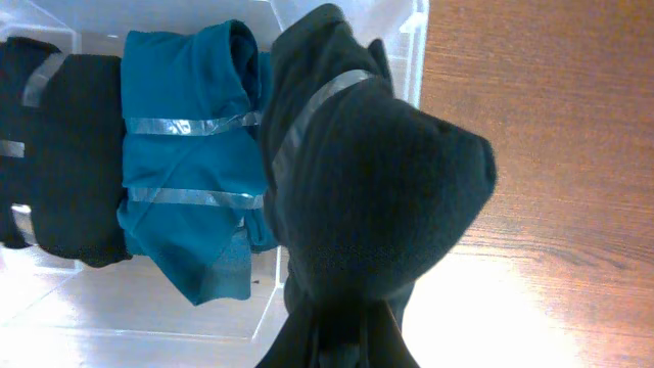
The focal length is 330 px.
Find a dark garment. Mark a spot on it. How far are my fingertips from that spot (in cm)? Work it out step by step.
Where the fingertips would meet: pixel (323, 304), depth ≈ 9.5 cm
Dark garment: pixel (72, 133), depth ≈ 27.2 cm
Forward = object depth - fingertip depth = 27.2 - 9.5 = 17.7 cm
Right of the fingertips ≈ -20.8 cm
Down from the fingertips ≈ -7.6 cm
Straight-line distance = √(forward² + right² + down²) = √(17.7² + (-20.8)² + (-7.6)²) = 28.3 cm
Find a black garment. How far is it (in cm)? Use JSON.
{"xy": [24, 51], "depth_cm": 27.4}
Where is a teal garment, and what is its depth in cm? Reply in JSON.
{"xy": [189, 75], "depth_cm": 25.1}
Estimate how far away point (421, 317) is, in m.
0.357
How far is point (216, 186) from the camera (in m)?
0.275
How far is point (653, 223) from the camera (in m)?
0.353
